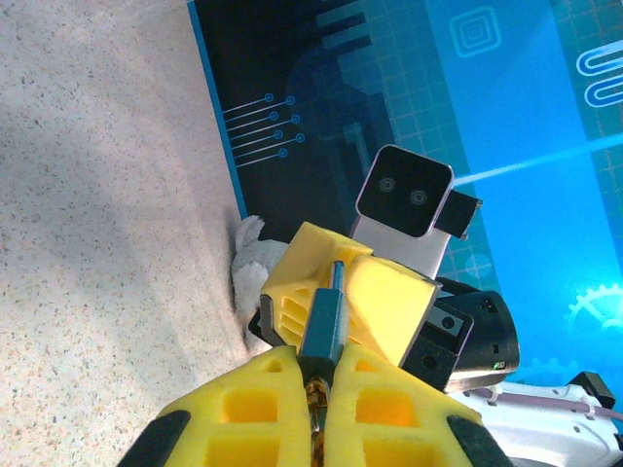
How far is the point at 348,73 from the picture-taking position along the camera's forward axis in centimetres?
69.7

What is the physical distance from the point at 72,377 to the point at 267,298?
204 millimetres

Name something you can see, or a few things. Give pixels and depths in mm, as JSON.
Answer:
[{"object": "key", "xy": [321, 322], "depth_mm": 89}]

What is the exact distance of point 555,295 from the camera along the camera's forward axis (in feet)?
2.116

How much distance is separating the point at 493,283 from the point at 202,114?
57.4 centimetres

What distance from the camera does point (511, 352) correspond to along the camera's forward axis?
23.7 centimetres

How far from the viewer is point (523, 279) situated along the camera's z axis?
0.654 metres

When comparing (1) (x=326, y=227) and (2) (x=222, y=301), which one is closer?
(2) (x=222, y=301)

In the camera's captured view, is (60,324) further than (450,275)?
No

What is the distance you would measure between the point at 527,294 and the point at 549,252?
0.081 m

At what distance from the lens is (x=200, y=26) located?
2.446ft

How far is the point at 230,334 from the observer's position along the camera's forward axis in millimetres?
511

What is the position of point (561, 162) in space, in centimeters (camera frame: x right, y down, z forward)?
(42.2, -11.8, 63.5)

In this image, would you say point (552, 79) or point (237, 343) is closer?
point (237, 343)

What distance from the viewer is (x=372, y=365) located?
8.0 cm

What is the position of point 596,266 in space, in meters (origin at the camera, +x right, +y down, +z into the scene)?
(0.479, 0.056, 0.631)

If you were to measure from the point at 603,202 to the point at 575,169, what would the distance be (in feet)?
0.230

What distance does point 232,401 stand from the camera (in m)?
0.069
